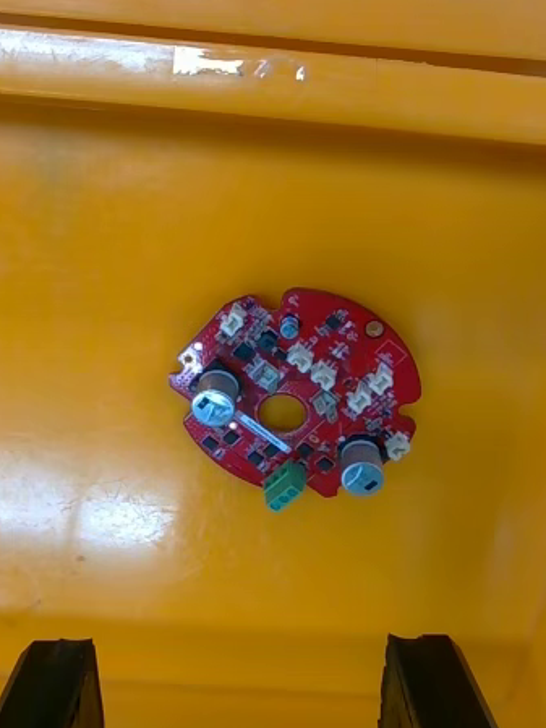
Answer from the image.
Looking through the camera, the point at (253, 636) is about 30.4 centimeters away.
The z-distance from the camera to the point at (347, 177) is 22.1 centimeters.
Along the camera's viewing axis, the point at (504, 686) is 32.4 centimeters out.
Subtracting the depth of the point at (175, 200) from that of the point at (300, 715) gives 9.0 centimeters.
